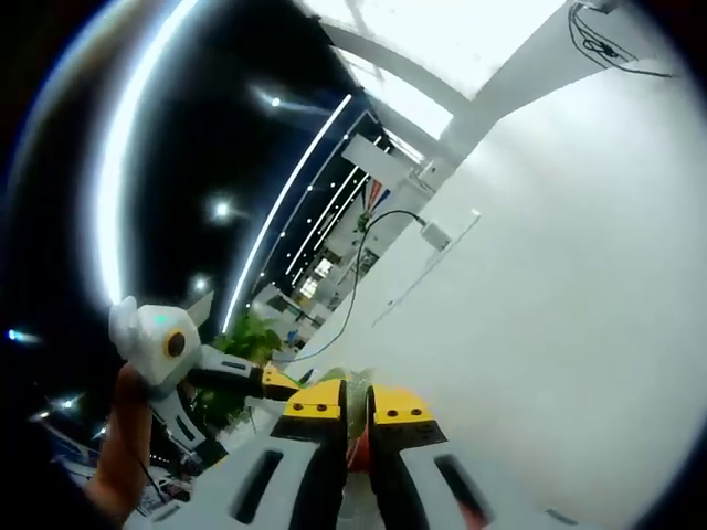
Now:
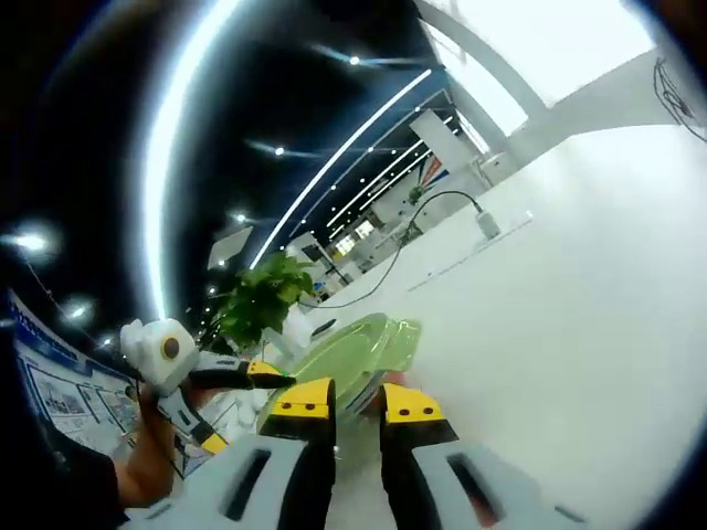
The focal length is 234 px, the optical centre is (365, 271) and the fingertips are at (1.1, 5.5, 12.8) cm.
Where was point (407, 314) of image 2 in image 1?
[377, 351]
